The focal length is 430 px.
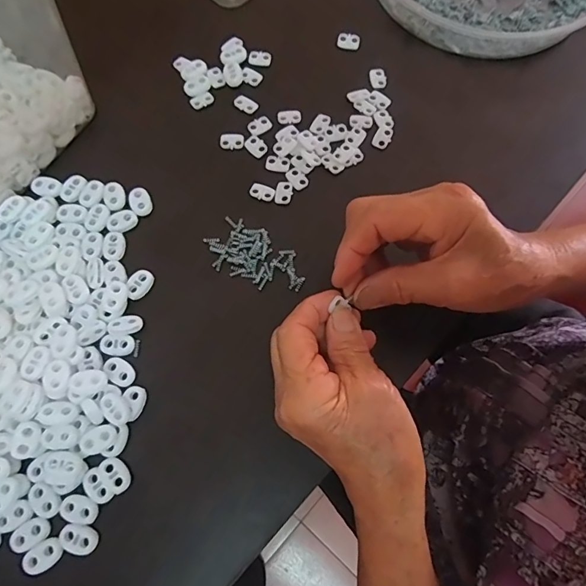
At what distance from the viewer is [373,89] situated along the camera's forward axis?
37.0 cm

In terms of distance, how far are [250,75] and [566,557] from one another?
0.404 meters

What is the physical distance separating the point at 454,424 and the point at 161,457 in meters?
0.236

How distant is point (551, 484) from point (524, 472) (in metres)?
0.017

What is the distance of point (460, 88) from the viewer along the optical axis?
368mm

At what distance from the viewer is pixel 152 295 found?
1.025 feet

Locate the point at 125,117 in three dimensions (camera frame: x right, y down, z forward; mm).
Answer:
(-137, -142, 367)

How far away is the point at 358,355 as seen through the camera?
23.5cm

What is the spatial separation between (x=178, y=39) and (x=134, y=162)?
12.4 cm

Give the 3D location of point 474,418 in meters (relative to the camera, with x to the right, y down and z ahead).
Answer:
(0.147, 0.102, 0.339)

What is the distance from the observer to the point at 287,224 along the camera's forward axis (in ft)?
1.080

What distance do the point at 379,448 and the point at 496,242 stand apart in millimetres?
120

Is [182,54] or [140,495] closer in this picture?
[140,495]

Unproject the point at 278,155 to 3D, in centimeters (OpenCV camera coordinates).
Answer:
(-1.1, -10.8, 34.8)

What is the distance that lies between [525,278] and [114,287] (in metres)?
0.261

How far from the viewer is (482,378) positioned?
36.9 cm

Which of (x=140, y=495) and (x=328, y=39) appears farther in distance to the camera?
(x=328, y=39)

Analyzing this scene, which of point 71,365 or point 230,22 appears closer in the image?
point 71,365

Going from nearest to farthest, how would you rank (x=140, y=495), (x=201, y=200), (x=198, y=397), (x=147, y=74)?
(x=140, y=495) → (x=198, y=397) → (x=201, y=200) → (x=147, y=74)

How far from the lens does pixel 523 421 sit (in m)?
0.308

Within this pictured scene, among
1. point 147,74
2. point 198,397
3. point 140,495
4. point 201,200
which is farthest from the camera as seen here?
point 147,74

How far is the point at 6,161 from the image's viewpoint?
317 millimetres

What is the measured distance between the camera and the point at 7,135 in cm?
31.3
